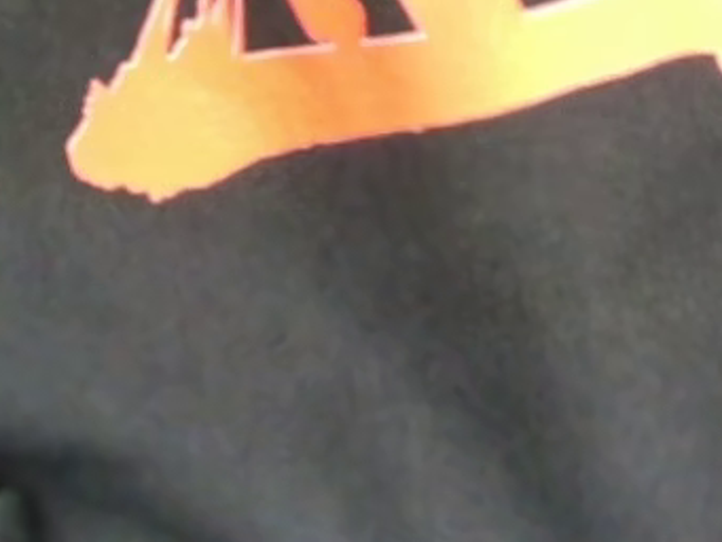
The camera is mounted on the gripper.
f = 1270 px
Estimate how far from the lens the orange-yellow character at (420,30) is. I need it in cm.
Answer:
It's 10.5 cm away.
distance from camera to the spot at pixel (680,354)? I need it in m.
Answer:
Close to 0.114 m.
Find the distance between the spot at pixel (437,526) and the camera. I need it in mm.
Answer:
Approximately 122 mm.
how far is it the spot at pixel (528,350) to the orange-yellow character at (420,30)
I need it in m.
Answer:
Roughly 0.031 m.
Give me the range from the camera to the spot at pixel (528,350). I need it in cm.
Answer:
Maybe 11.5 cm.
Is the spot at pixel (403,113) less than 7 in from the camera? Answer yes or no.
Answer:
yes
